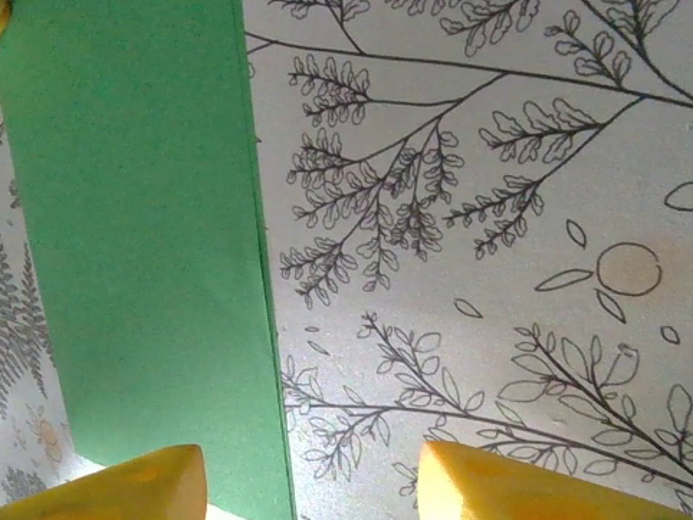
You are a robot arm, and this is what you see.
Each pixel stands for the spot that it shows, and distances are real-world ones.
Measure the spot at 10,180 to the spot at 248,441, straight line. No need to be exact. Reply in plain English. 12 cm
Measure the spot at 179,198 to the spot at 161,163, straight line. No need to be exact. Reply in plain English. 1 cm
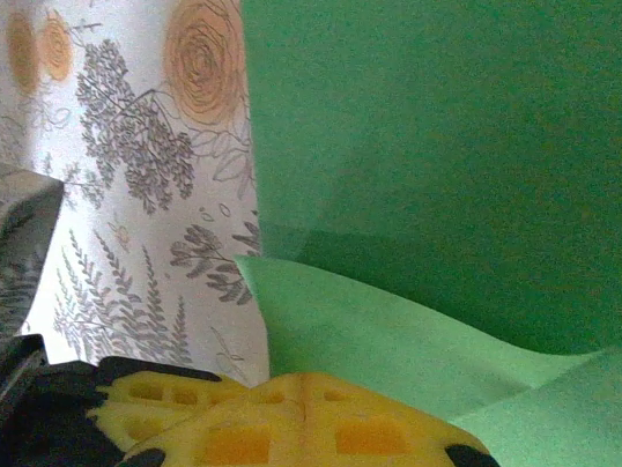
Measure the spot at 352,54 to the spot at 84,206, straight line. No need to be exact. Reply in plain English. 16 cm
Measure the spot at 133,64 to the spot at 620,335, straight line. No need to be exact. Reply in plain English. 16 cm
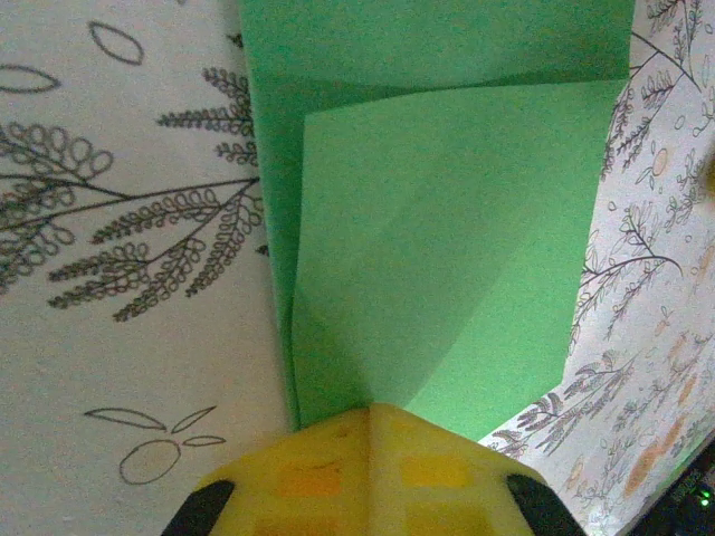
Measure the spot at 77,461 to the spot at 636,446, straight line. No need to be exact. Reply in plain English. 27 cm
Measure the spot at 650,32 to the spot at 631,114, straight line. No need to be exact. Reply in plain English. 2 cm
